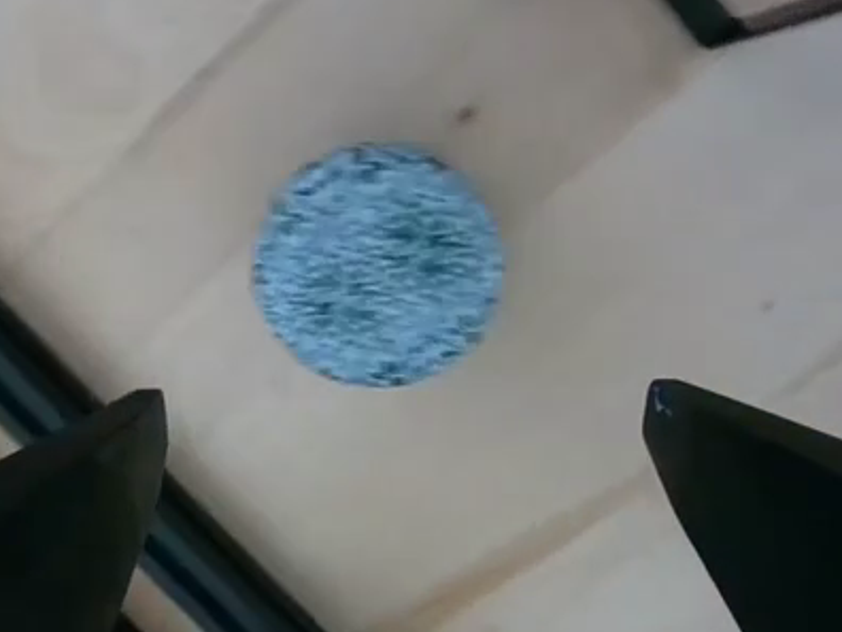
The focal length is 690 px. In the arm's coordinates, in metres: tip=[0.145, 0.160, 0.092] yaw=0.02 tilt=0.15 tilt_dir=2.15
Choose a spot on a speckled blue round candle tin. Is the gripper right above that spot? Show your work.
Speckled blue round candle tin: pixel (379, 267)
Going straight down, the gripper lands at: (399, 308)
Error right in the image ≈ -0.005 m
Error up in the image ≈ 0.011 m
Image right, in the arm's axes = (cos(yaw), sin(yaw)) = (cos(0.02), sin(0.02)) = (1.000, 0.020)
Image up, in the arm's axes = (-sin(yaw), cos(yaw)) = (-0.020, 1.000)
Move = error right * image right + error up * image up = -0.005 * (1.000, 0.020) + 0.011 * (-0.020, 1.000) = (-0.005, 0.011) m
Target = tip + move = (0.145, 0.160) + (-0.005, 0.011) = (0.140, 0.171) m
Length of the move = sqrt((-0.005)^2 + 0.011^2) = 0.012 m
Lined up (within 0.02 m)? 0.012 < 0.02, so yes
